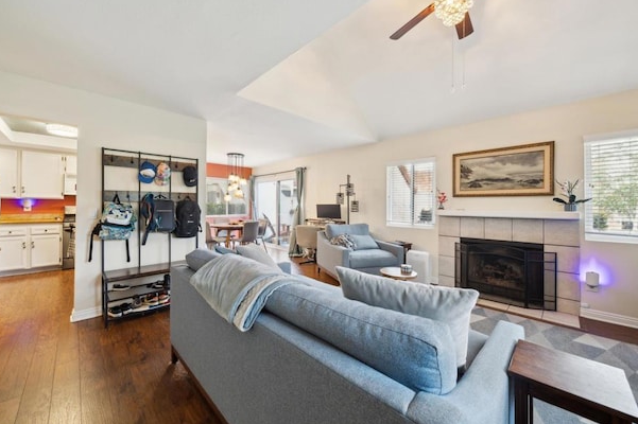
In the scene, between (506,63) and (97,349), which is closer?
(97,349)

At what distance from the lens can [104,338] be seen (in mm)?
2438

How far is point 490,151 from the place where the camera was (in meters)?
3.82

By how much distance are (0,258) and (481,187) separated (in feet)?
24.9

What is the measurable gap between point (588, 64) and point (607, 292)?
2416mm

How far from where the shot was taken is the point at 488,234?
12.3 ft

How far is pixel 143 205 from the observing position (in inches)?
126

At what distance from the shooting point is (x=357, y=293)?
1213 mm

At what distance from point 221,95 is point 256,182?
5.57m

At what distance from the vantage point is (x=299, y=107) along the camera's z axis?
12.1 ft

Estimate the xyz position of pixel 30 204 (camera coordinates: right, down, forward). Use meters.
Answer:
(-5.33, -0.15, 4.94)

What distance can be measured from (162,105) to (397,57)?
2862mm

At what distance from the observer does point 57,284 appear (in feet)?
13.2

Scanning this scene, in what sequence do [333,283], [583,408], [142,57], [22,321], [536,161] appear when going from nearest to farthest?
1. [583,408]
2. [142,57]
3. [22,321]
4. [536,161]
5. [333,283]

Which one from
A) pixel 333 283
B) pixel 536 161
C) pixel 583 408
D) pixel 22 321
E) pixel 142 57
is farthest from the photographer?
pixel 333 283

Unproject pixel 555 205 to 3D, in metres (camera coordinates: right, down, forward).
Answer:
(2.89, -0.08, 3.36)

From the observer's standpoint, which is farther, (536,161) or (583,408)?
(536,161)

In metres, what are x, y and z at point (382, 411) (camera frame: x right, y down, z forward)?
(0.16, 0.51, 0.69)

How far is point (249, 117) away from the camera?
3.65 m

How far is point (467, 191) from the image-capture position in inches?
160

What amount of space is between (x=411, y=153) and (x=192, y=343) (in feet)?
14.0

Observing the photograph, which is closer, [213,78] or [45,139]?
[213,78]

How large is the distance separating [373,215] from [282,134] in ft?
7.54
